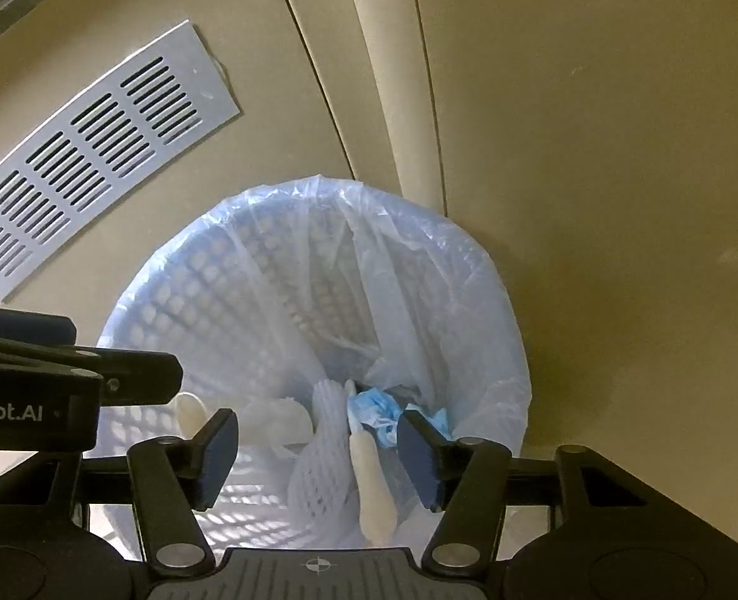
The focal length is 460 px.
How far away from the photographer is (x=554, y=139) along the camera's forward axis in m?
0.193

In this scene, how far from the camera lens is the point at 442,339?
0.883ft

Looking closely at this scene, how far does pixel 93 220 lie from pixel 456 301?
0.239 meters

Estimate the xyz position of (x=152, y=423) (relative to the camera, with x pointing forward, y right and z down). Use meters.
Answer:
(0.266, -0.136, 0.079)

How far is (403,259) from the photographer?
254 mm

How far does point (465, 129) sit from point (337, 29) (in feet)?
0.363

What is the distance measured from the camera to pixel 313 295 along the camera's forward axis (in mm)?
328

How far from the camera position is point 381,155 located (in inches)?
15.46

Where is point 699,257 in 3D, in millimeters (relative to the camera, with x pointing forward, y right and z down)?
(144, 125, -16)

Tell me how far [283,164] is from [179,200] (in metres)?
0.082

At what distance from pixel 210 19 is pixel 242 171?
0.397 ft

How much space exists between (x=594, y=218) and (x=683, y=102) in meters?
0.089

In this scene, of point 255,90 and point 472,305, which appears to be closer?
point 472,305

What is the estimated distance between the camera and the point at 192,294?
29.0 centimetres

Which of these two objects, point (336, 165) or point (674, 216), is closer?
point (674, 216)

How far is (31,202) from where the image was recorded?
0.769ft

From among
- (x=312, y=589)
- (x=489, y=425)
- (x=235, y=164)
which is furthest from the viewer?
(x=235, y=164)

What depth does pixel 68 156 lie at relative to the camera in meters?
0.232

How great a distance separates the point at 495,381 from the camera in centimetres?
21.1

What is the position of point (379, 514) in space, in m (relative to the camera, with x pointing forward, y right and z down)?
(0.284, 0.009, 0.139)

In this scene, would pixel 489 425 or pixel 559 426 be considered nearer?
pixel 489 425

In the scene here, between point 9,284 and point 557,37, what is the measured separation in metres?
0.358

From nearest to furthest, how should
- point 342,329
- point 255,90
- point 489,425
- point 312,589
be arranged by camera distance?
point 312,589 < point 489,425 < point 255,90 < point 342,329
